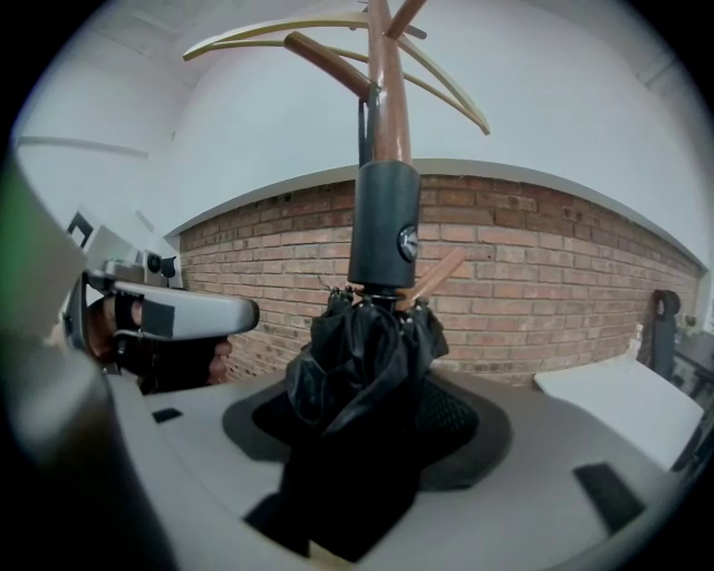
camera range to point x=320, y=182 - 0.494 metres
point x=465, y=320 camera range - 0.507 metres
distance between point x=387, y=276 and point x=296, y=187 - 0.599 metres
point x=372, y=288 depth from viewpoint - 0.091 metres
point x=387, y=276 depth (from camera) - 0.087 metres
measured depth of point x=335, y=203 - 0.568 metres
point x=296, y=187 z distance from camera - 0.523 metres
